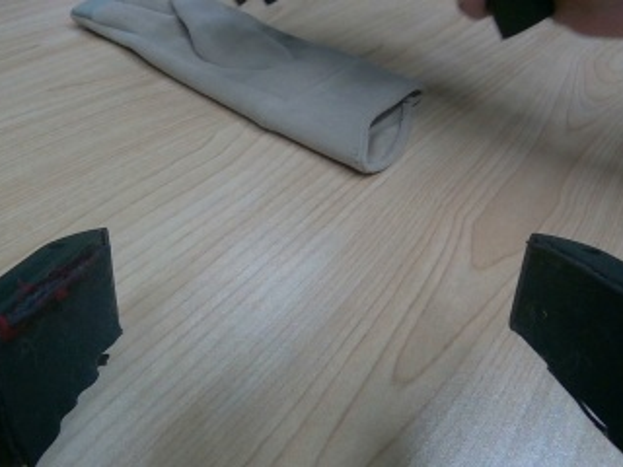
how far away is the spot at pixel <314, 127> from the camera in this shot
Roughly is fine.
About 203mm
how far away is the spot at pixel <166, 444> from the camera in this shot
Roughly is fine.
About 107mm
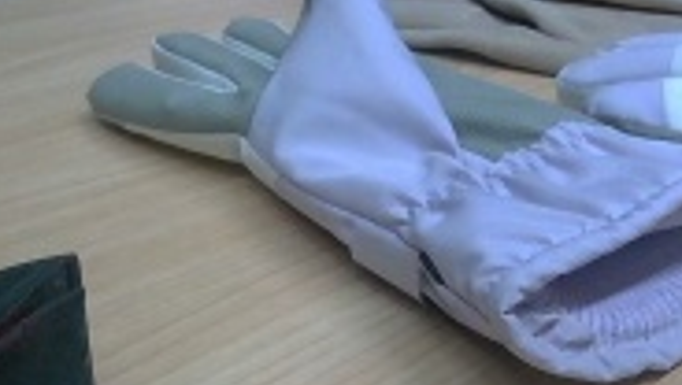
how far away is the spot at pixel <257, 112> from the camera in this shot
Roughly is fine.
About 269mm
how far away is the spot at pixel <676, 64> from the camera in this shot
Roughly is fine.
About 279mm
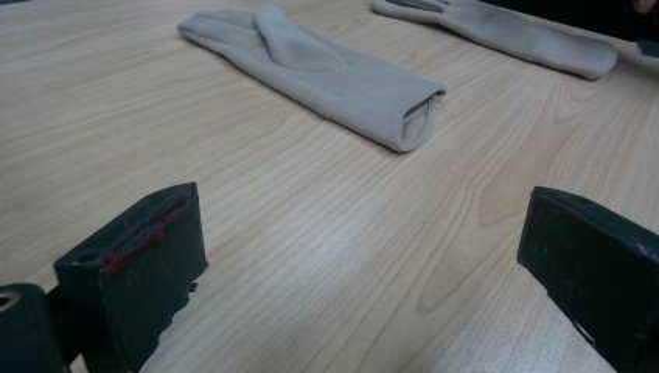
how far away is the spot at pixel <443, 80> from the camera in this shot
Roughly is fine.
About 273mm
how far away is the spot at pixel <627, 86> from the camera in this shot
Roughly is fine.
About 283mm
